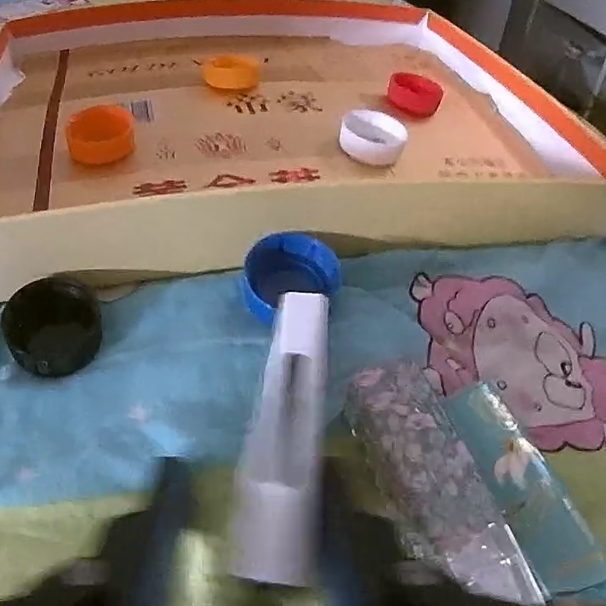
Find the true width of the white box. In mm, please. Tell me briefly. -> Probably around 18 millimetres.
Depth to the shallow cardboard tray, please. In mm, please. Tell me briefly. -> It's 162 millimetres away.
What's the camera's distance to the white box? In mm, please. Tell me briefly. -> About 119 millimetres.
